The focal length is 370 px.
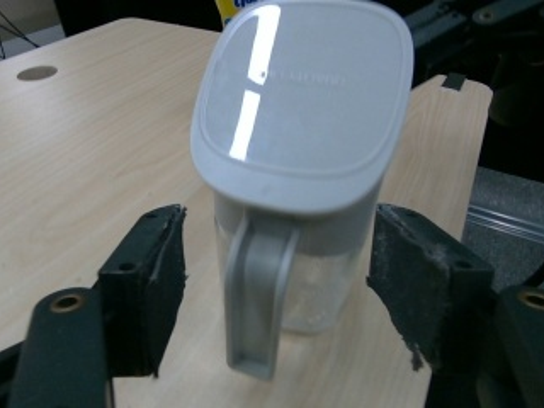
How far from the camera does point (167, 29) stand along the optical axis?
1.988 ft

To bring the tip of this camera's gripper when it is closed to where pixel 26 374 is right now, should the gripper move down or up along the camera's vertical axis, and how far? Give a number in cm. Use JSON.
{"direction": "down", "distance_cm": 1.8}

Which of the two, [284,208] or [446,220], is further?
[446,220]

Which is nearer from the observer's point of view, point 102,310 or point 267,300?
point 102,310

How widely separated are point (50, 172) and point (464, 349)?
326 mm

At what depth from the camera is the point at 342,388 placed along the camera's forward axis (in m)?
0.19

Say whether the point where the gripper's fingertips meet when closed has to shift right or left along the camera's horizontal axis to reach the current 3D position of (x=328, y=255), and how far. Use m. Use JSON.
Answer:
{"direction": "right", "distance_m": 0.021}

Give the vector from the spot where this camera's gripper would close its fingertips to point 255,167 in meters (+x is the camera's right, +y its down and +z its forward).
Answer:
(-0.009, -0.021, 0.017)

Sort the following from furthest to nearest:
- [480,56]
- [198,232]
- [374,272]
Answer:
[198,232]
[480,56]
[374,272]

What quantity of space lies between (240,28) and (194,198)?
161mm

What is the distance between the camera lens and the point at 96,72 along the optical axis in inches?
18.27

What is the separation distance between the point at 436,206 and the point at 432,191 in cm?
1.9

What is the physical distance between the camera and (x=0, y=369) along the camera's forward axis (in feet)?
0.21

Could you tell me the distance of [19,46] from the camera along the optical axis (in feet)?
4.75

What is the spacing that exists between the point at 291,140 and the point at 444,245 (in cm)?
6.7

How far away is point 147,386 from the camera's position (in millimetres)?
180

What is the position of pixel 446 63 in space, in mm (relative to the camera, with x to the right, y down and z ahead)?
(73, -59, 159)

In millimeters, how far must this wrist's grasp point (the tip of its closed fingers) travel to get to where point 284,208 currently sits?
14

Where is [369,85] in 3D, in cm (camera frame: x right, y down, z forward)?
(3.6, -4.3, 13.7)

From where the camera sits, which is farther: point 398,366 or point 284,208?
point 398,366

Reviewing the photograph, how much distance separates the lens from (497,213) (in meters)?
1.26

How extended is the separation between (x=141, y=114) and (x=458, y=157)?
1.031ft

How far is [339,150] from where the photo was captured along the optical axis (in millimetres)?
131

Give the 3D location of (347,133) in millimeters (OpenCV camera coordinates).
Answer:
(27, -25, 132)

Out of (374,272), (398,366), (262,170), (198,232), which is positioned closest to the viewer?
(374,272)

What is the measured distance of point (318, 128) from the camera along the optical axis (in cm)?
13.3

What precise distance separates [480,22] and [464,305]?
127 millimetres
